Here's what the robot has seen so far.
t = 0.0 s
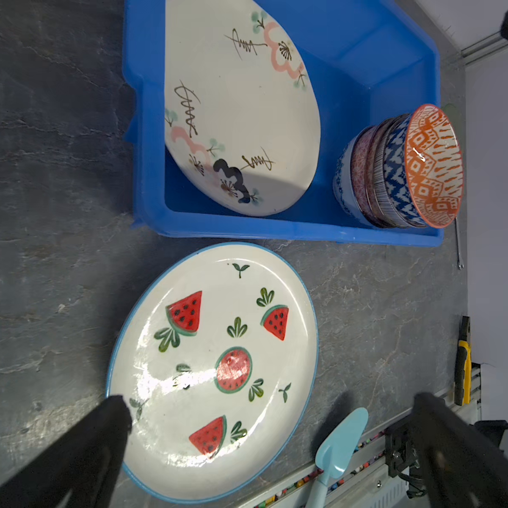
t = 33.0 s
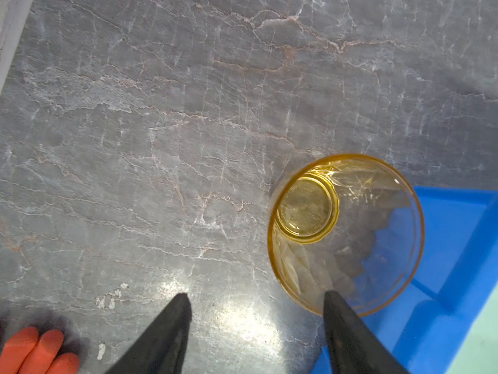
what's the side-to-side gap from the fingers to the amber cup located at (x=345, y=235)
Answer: 0.089 m right
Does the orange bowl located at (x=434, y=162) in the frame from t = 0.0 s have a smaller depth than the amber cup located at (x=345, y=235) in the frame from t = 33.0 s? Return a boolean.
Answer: false
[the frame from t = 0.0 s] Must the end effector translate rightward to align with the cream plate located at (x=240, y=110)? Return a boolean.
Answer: false
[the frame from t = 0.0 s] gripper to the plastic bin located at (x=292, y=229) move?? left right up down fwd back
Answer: 0.023 m right, 0.004 m up and 0.137 m forward
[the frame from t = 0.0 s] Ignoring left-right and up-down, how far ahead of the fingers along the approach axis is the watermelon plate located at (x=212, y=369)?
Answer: 0.124 m
